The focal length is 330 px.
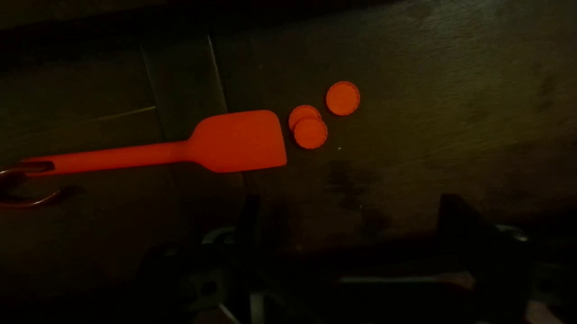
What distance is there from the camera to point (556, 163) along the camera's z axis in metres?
0.332

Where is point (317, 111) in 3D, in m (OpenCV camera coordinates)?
(0.026, -0.050, 0.315)

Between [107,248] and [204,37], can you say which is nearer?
[204,37]

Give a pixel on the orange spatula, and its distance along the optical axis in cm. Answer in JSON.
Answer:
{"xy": [239, 141], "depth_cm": 31.7}

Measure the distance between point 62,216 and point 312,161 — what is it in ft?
0.892

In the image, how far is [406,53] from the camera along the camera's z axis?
11.90 inches

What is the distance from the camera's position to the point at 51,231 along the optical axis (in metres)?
0.358

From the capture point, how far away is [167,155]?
32.0 centimetres

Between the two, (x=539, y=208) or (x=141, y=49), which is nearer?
(x=141, y=49)

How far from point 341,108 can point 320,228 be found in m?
0.128

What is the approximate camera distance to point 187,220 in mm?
352

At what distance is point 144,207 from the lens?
13.70 inches

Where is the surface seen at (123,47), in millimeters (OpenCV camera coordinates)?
(-151, -107, 301)

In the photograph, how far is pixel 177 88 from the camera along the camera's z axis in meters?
0.313

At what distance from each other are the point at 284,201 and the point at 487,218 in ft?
0.703

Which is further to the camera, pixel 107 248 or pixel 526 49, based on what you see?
pixel 107 248

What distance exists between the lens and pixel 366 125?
32.2 cm

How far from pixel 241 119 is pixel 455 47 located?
0.675ft
